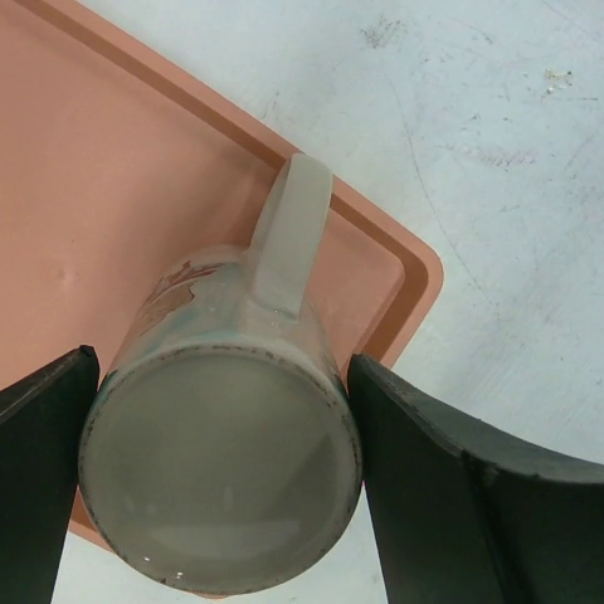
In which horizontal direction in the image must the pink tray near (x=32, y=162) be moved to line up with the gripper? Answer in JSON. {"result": "right"}
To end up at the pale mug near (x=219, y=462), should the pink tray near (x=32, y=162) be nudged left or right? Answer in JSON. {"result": "right"}
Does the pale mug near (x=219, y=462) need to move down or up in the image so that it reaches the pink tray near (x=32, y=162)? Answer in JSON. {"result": "up"}
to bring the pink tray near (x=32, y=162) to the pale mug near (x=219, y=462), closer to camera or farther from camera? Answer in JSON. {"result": "closer"}
